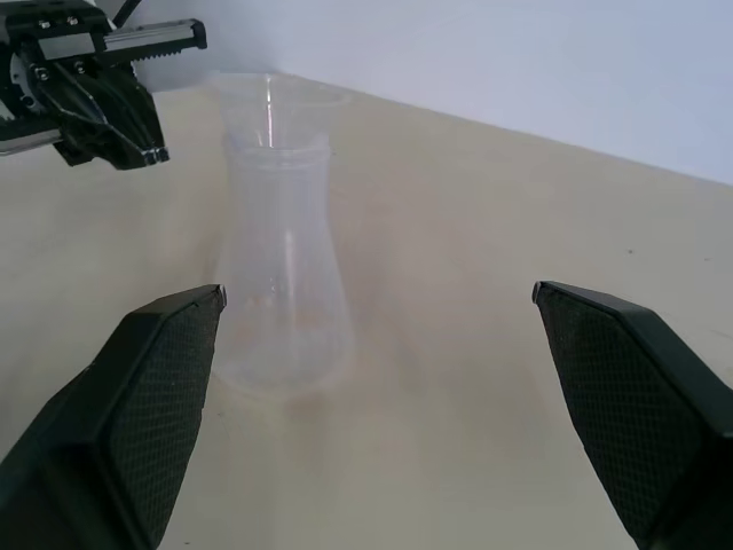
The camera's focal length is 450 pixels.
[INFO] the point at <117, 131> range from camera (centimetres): 17
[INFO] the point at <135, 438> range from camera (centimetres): 6
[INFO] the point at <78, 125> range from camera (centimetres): 18
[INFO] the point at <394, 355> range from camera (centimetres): 23
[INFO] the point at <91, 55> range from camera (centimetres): 18
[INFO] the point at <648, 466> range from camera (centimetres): 6
